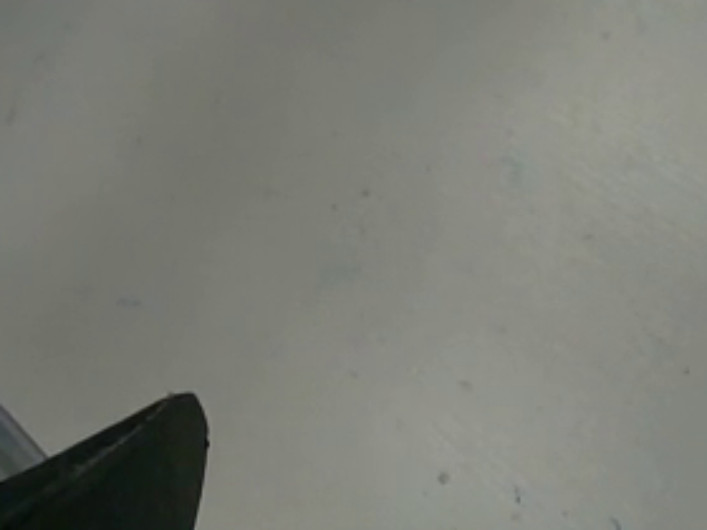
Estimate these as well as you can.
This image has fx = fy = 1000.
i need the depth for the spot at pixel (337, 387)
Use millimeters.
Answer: approximately 405 mm
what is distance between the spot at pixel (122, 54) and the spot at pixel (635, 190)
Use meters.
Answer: approximately 0.279 m
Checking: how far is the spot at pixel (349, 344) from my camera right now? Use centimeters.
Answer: approximately 40.6 cm
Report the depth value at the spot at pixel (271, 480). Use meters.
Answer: approximately 0.413 m
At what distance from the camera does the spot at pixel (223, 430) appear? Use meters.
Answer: approximately 0.432 m
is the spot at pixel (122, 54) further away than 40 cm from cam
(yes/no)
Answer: yes
